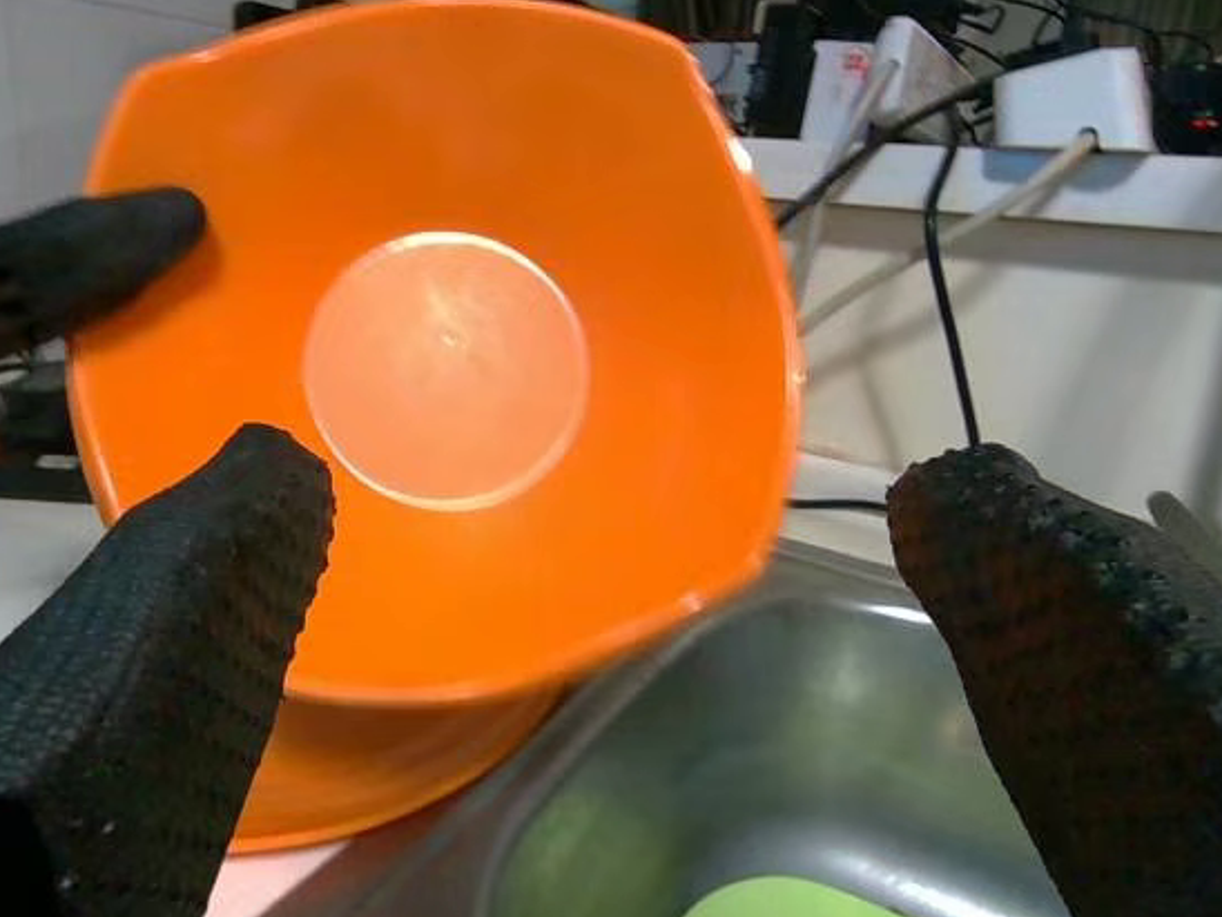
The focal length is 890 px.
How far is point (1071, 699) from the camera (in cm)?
7.3
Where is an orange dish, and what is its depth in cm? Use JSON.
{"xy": [487, 264], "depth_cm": 26.0}
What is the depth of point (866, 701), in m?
0.462
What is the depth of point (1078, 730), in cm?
7.2
